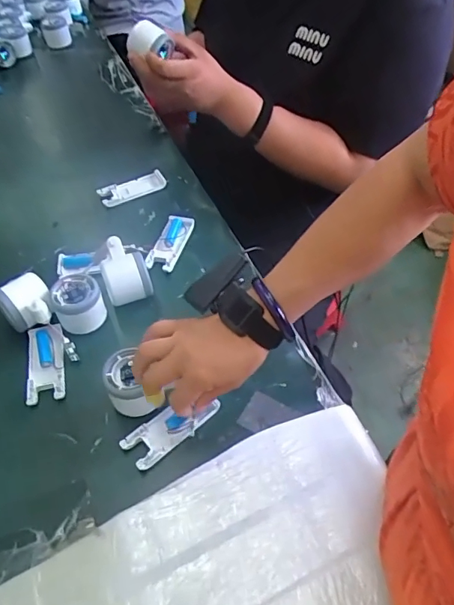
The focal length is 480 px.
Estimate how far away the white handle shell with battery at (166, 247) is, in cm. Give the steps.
Opposite edges: (178, 216), (149, 269)
True span: about 8.5 cm
Span in pixels = sqrt((178 - 149)^2 + (269 - 216)^2) = 60 px
Distance from the camera = focal length * true span / span in pixels = 480 * 8.5 / 60 = 68.0 cm
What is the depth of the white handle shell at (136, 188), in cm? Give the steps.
Opposite edges: (101, 200), (164, 177)
True span: about 10.6 cm
Span in pixels = sqrt((164 - 101)^2 + (200 - 177)^2) = 67 px
Distance from the camera = focal length * true span / span in pixels = 480 * 10.6 / 67 = 75.9 cm
